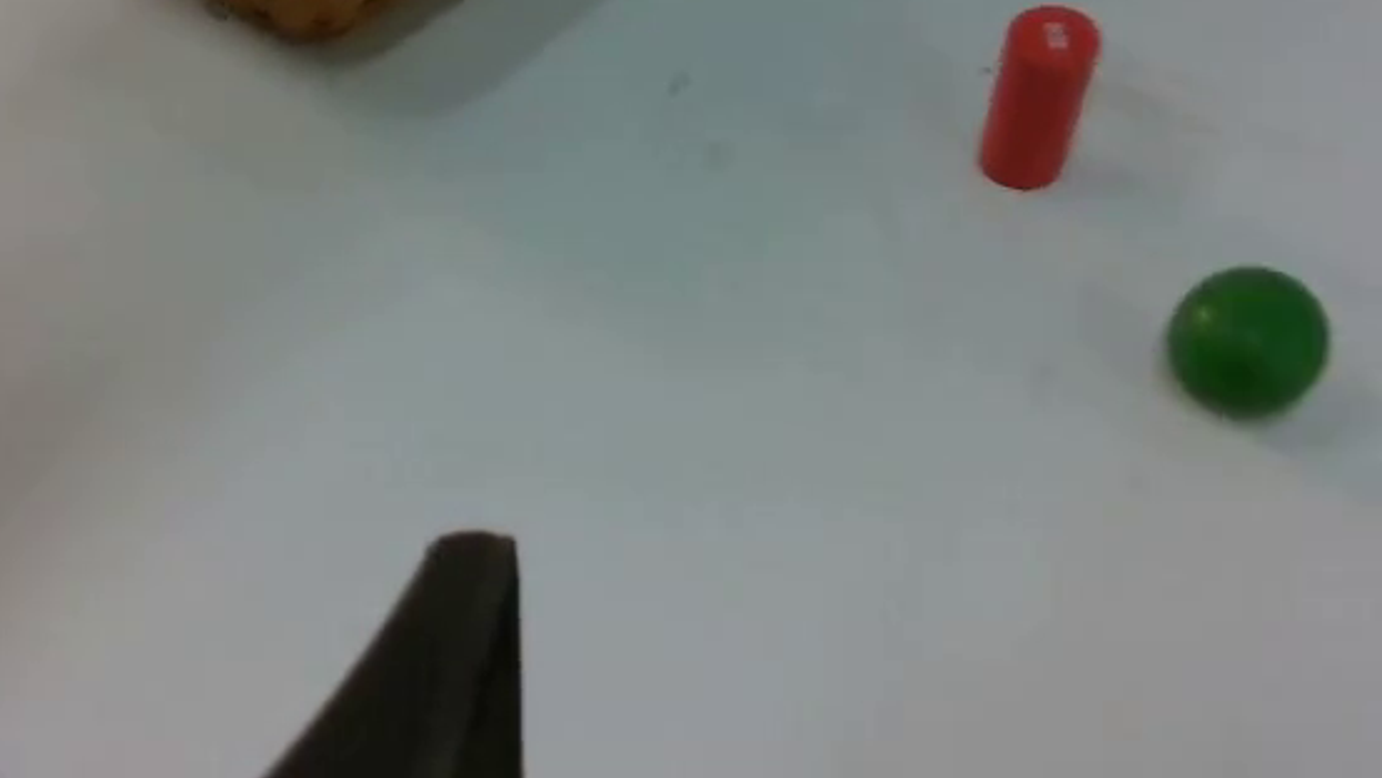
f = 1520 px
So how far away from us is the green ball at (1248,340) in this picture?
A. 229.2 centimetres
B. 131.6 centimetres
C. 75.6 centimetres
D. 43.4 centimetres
D. 43.4 centimetres
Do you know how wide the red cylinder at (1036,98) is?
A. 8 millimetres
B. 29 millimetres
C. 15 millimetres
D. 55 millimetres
B. 29 millimetres
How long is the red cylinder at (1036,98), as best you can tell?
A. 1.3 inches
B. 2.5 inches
B. 2.5 inches
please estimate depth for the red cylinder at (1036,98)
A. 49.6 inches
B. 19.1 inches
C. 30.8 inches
B. 19.1 inches
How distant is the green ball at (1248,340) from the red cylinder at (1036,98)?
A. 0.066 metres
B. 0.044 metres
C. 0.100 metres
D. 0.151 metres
C. 0.100 metres
